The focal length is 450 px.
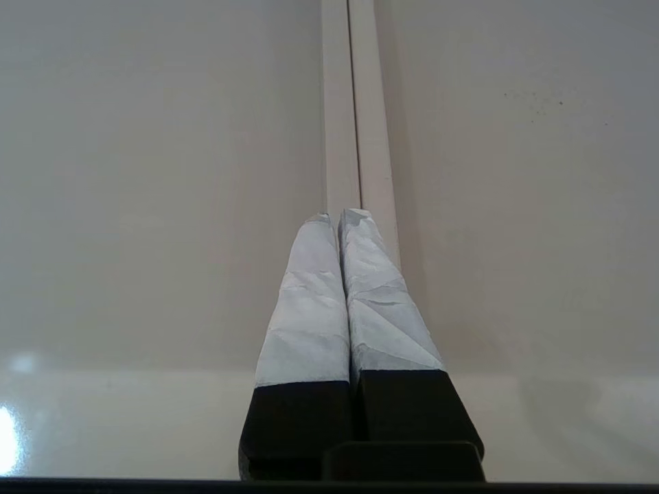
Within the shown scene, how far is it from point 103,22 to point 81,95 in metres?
0.063

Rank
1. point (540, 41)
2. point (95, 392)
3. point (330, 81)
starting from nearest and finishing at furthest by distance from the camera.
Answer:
point (95, 392)
point (330, 81)
point (540, 41)

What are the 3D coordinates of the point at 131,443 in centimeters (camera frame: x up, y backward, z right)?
(-7.9, -17.2, -8.0)

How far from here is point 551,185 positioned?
0.773ft

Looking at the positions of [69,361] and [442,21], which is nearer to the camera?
[69,361]

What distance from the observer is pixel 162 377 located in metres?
0.184

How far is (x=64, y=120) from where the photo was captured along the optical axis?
0.242 meters

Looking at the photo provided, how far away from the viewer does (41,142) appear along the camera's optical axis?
0.771 ft

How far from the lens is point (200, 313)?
19.8 cm

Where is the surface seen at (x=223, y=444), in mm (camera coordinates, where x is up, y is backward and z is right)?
(-79, -173, -42)

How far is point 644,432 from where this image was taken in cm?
18.4

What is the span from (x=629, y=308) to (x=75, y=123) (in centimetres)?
29.6

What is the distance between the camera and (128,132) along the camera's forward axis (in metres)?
0.241

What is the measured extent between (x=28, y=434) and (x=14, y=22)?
25.9 cm

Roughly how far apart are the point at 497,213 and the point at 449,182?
0.091ft

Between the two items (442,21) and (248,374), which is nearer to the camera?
(248,374)

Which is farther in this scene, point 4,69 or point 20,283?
point 4,69

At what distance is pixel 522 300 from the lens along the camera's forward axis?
0.207m

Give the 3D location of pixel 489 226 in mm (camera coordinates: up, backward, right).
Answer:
(10, -223, 77)

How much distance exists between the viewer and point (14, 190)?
0.221 metres

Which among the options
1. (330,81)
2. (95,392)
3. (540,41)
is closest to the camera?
(95,392)

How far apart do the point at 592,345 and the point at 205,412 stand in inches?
6.58

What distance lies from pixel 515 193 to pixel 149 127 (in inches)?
7.79
